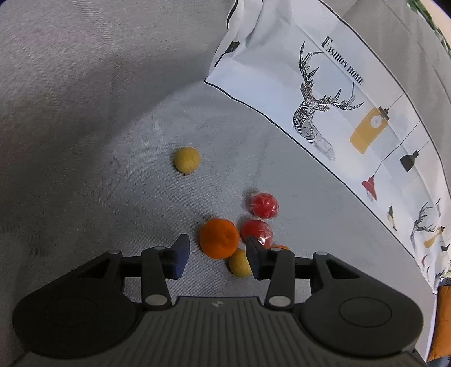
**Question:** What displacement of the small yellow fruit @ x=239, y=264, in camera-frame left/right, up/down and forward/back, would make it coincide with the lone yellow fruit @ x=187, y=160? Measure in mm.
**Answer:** 52 to the left / 101 up / 18 forward

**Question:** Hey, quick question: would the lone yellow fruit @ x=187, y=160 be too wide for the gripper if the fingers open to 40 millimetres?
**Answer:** No.

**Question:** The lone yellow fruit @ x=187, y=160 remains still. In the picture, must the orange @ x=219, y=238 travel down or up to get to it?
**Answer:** up

